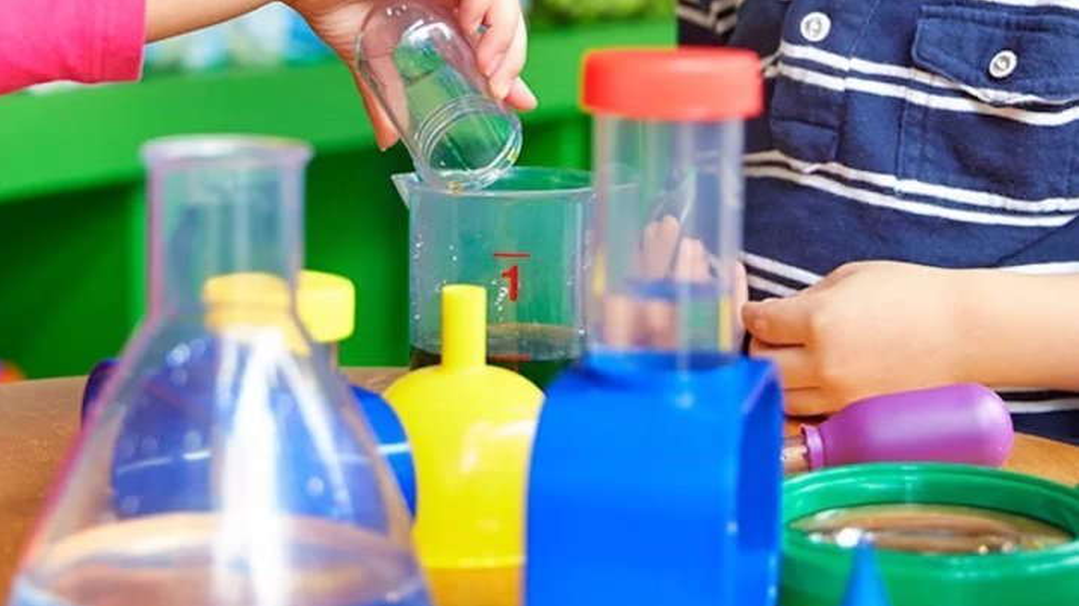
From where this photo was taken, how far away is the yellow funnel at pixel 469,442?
Roughly 96.1 centimeters from the viewpoint.
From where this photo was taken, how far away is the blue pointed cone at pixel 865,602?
Roughly 80.6 centimeters from the viewpoint.
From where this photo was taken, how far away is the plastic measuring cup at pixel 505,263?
Roughly 110.7 centimeters from the viewpoint.
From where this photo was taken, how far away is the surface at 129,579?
Roughly 81.2 centimeters from the viewpoint.
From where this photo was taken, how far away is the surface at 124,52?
Roughly 100.6 centimeters from the viewpoint.
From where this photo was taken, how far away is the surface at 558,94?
Roughly 229.9 centimeters from the viewpoint.
